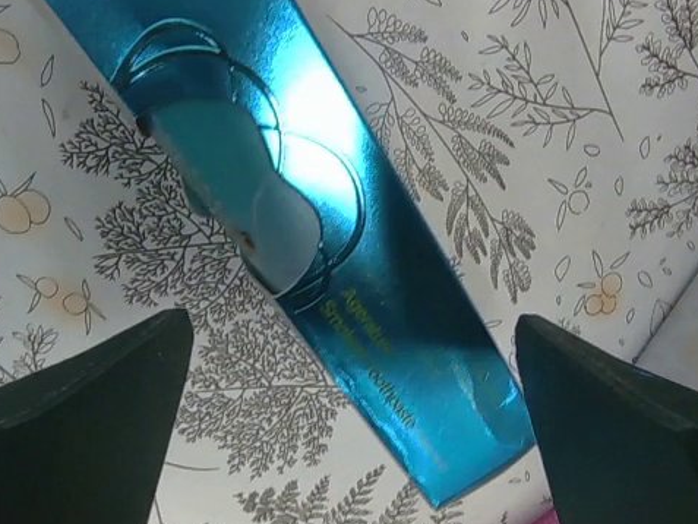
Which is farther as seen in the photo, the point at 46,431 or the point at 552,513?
the point at 552,513

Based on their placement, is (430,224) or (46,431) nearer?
(46,431)

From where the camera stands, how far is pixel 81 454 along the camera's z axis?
95 mm

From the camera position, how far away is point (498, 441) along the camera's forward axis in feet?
0.506

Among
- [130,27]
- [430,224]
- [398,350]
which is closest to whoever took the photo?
[130,27]

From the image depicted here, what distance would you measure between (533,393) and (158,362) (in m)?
0.088

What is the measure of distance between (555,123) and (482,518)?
158 millimetres

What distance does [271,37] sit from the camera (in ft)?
0.362

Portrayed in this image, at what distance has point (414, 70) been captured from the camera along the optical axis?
169 millimetres

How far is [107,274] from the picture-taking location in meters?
0.169

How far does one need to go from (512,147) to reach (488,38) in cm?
3.4

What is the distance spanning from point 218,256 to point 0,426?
0.101m

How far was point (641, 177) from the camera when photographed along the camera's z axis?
197 millimetres

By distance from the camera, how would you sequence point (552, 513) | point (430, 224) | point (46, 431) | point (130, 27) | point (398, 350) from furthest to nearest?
point (552, 513)
point (430, 224)
point (398, 350)
point (130, 27)
point (46, 431)

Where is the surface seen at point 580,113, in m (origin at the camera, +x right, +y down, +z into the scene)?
(0.075, -0.048, 0.184)

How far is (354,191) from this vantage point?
123 millimetres

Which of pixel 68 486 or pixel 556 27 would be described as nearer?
pixel 68 486

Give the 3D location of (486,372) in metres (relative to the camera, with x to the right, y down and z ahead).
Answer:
(0.035, 0.028, 0.145)

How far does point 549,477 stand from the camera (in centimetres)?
12.5

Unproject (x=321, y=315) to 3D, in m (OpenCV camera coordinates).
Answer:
(-0.006, 0.012, 0.130)

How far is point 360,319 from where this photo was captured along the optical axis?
0.132 metres

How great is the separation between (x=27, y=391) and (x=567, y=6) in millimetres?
173

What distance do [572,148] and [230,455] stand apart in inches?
6.11
